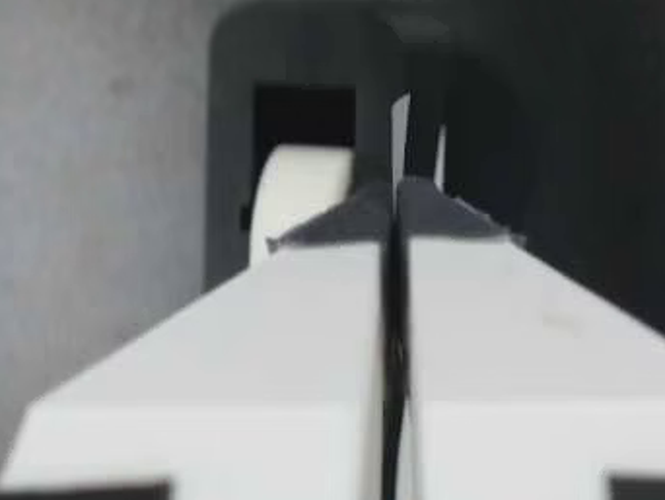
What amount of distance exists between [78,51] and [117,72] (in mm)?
15

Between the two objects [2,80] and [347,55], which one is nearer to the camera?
[347,55]

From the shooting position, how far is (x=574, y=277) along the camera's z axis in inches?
13.71

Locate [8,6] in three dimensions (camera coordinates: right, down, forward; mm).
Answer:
(-103, -77, 396)

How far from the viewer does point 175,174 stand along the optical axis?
0.38 m

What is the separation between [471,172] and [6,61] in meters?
0.15

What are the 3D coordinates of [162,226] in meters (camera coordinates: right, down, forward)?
(-0.051, -0.007, 0.376)

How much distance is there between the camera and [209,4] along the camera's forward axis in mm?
383

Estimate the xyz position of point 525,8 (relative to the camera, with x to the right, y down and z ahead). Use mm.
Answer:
(57, -71, 362)

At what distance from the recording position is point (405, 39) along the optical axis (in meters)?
0.31

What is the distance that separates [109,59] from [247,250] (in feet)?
0.34

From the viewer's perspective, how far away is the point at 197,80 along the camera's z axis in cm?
38.0

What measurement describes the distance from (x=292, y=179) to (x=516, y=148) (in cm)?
8.3

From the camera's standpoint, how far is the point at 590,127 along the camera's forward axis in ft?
1.16

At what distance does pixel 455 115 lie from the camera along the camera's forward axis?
1.187ft

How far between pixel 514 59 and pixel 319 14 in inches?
2.82

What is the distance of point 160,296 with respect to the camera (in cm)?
37.3

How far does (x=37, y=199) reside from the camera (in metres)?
0.39

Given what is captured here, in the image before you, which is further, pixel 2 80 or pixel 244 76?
pixel 2 80

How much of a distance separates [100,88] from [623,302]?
17.2cm
